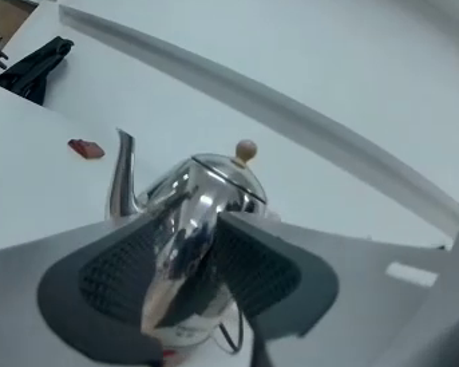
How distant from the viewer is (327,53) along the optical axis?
1.002 metres

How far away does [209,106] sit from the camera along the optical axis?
1173mm

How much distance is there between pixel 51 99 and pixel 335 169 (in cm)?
221.9

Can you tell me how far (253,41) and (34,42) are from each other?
2259mm

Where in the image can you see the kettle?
(197,209)

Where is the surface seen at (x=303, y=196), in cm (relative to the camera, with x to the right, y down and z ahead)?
(40.5, 8.0, 114.6)

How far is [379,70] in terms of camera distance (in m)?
0.993

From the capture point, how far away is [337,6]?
1000 mm

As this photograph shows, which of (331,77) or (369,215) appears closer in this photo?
(331,77)

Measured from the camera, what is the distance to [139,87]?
1.192m

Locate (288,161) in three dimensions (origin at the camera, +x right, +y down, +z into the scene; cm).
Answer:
(33.4, -11.5, 115.2)

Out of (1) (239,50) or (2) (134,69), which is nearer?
(1) (239,50)

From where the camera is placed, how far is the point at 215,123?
3.834ft

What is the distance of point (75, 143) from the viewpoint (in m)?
0.510

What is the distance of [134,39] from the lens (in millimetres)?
1182

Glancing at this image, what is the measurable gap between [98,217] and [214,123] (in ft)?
3.114

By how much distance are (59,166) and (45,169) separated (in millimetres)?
59
